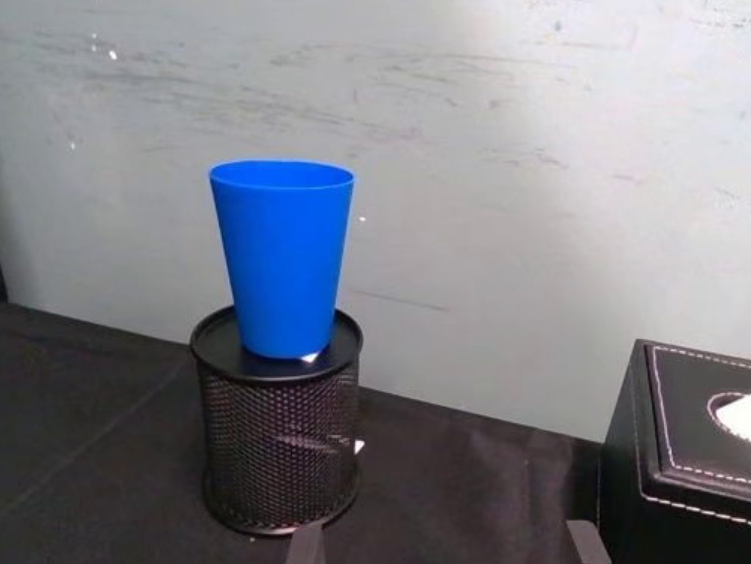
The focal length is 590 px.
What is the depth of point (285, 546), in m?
0.301
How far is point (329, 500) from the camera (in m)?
0.311
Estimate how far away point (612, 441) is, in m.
0.337
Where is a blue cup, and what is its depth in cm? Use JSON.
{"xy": [279, 209], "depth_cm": 23.5}
